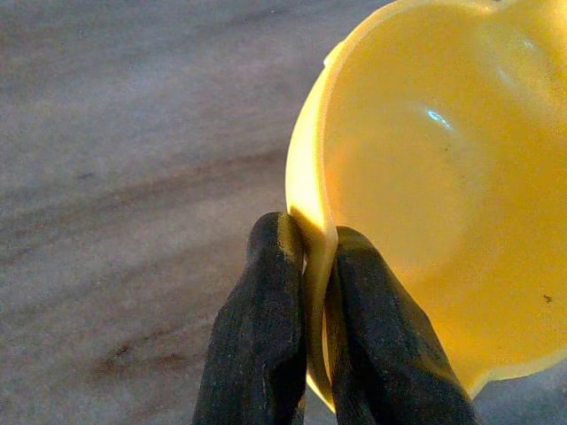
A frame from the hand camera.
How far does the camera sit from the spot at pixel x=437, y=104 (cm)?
roughly 15.6 centimeters
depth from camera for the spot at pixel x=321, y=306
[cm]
roughly 7.7 centimeters
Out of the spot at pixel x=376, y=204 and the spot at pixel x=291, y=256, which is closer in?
the spot at pixel x=291, y=256
